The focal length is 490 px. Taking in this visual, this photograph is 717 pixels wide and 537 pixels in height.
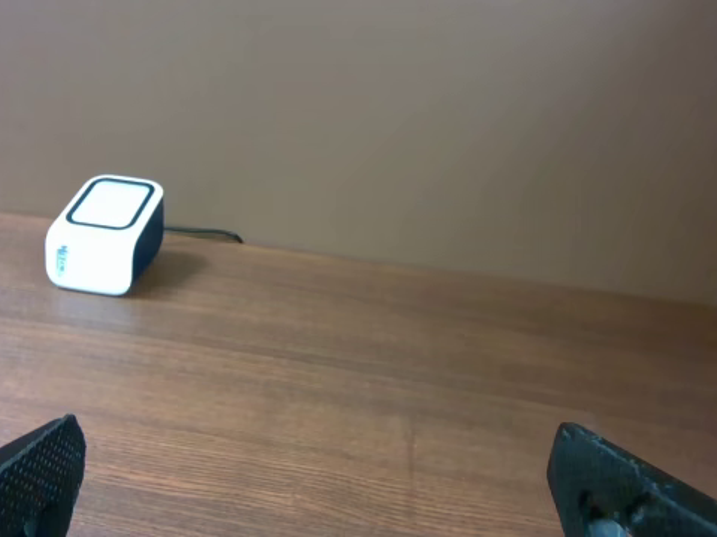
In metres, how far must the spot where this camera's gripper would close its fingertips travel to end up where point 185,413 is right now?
0.28

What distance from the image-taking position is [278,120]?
22.21 inches

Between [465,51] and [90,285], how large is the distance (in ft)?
1.52

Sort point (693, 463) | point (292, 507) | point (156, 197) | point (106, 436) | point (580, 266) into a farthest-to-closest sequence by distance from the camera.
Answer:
point (580, 266) > point (156, 197) > point (693, 463) > point (106, 436) > point (292, 507)

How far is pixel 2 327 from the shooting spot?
394mm

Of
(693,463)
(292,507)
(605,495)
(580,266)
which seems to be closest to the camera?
(605,495)

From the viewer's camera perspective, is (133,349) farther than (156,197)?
No

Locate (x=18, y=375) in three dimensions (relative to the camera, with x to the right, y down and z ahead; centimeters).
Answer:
(-25.9, 8.2, 34.6)

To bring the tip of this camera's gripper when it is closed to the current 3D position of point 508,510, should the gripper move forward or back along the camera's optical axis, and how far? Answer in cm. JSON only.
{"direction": "forward", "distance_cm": 22.0}

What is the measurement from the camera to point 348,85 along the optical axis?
0.55 metres

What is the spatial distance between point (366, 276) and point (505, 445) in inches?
10.78

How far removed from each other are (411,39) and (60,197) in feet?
1.58

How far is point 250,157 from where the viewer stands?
0.58m

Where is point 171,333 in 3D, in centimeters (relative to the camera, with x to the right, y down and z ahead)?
(-17.1, 5.9, 42.7)

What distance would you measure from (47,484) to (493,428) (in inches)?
13.98

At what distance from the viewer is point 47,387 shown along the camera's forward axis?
0.34 m

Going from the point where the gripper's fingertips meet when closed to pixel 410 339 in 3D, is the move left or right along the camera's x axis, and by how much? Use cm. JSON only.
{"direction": "right", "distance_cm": 5.8}

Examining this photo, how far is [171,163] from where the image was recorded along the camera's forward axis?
1.924 ft

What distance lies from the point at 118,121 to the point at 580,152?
54.8 centimetres

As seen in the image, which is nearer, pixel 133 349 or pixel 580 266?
pixel 133 349

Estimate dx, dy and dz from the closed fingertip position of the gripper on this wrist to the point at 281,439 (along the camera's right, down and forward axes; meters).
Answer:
(-0.046, 0.086, 0.242)

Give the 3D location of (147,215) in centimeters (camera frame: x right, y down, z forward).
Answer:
(-21.8, -5.5, 48.1)

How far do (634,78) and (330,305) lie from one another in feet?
1.34

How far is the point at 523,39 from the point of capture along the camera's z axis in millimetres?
529

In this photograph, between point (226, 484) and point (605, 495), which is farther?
point (226, 484)

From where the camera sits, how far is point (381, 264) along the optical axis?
24.90 inches

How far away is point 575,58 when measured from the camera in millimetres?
538
